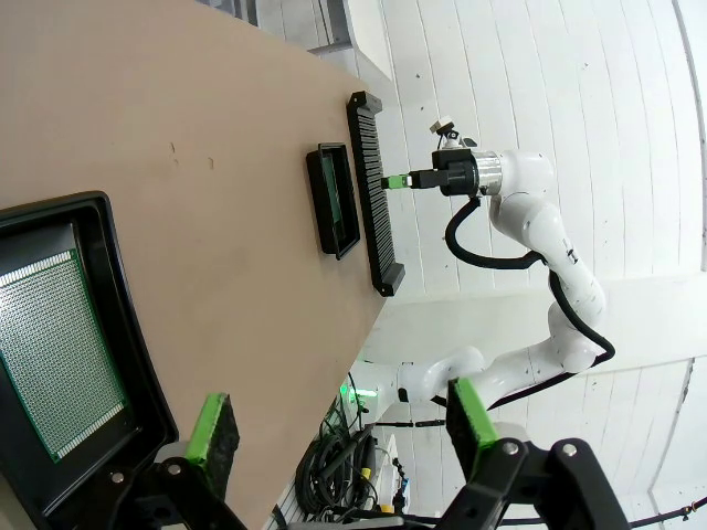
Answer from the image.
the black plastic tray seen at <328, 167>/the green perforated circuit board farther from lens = the black plastic tray
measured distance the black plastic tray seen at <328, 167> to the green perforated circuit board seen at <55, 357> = 22.1 in
